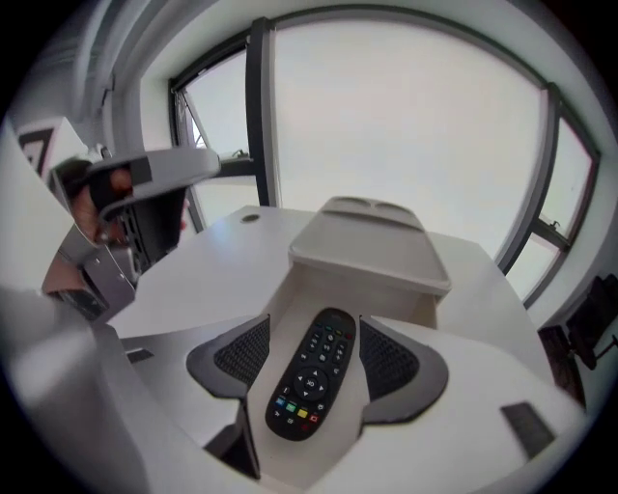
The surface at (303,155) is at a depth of 70.7 centimetres.
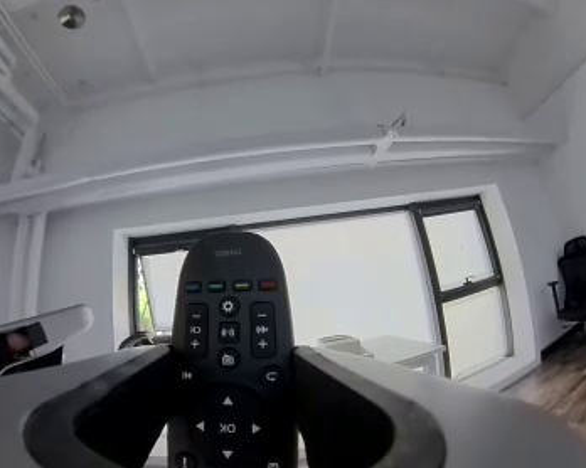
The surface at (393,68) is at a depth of 234.8 centimetres.
